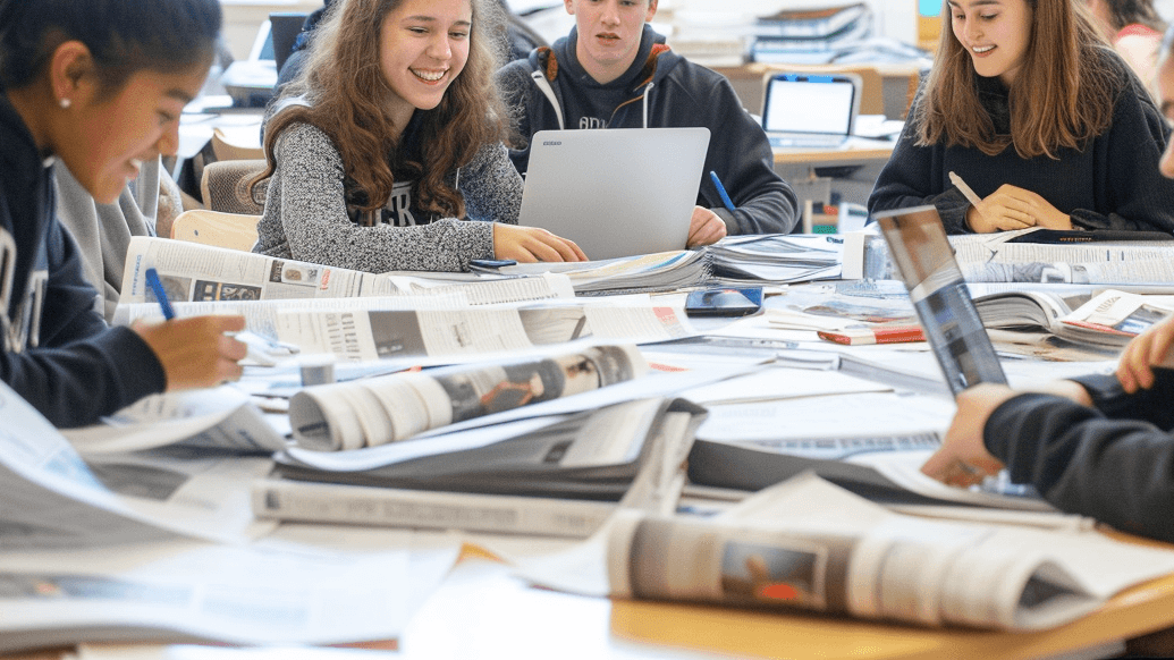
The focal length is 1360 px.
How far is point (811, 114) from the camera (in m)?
4.008
